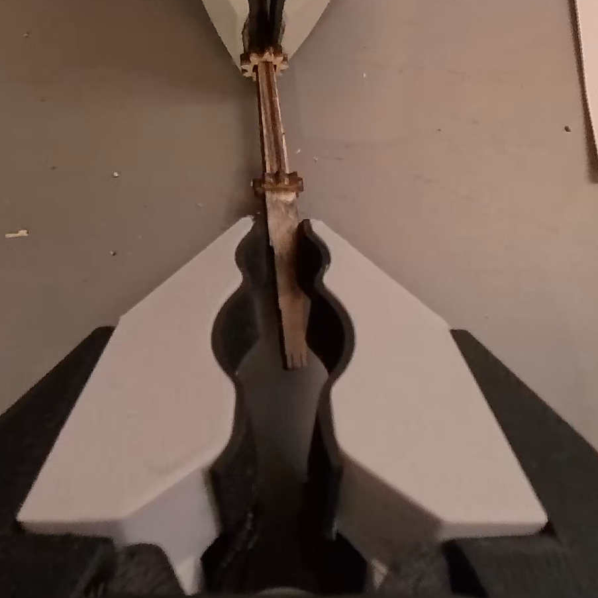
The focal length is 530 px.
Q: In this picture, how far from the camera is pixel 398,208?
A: 159 mm
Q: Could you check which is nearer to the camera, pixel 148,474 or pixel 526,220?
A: Pixel 148,474
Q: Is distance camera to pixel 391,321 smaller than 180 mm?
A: Yes
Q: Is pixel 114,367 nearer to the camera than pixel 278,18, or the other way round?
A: Pixel 114,367
